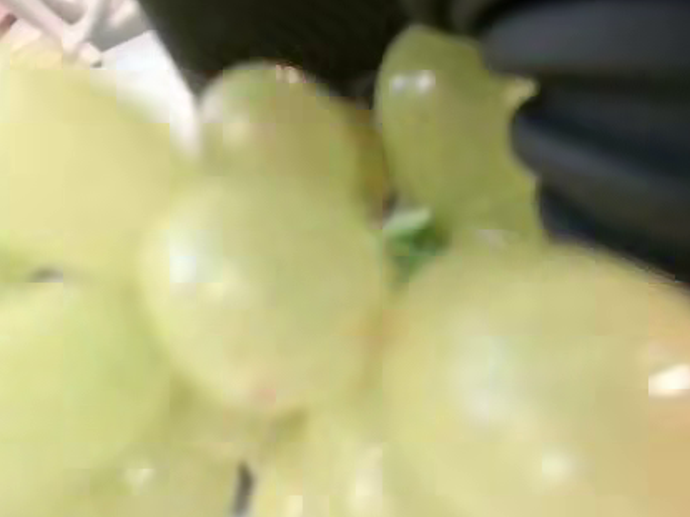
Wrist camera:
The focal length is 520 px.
Depth to point [117, 438], please.
Answer:
I'd estimate 70 mm.
Point [25, 122] is how far from the camera?
Answer:
67 mm, roughly.
Now find how far point [333, 275] is from point [238, 103].
Answer:
30 mm or so.
